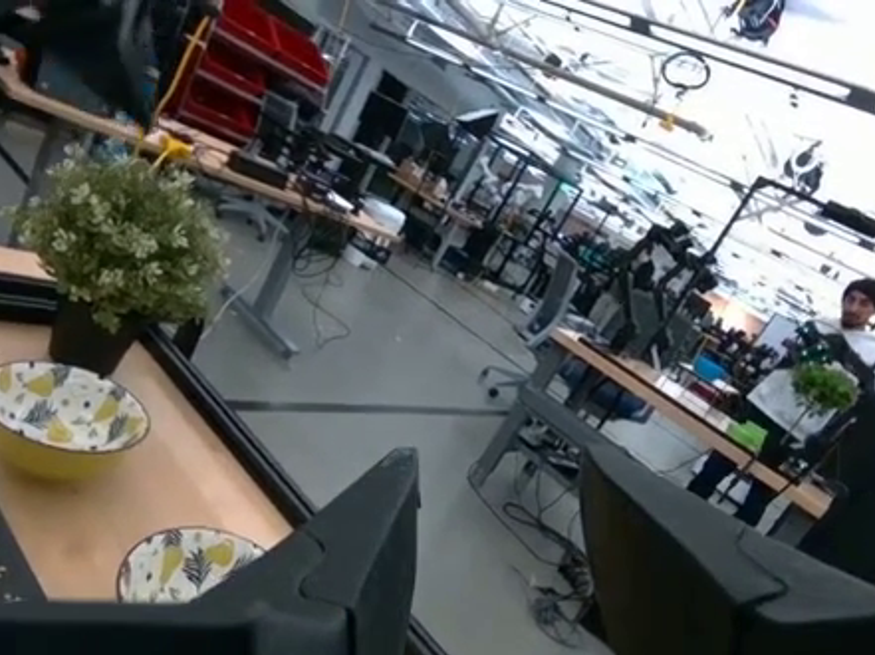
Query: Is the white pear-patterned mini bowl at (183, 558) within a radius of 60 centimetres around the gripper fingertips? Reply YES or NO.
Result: YES
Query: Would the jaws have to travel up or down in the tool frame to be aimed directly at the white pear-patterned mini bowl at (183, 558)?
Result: down
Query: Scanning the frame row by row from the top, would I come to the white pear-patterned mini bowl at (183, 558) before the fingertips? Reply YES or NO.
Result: NO
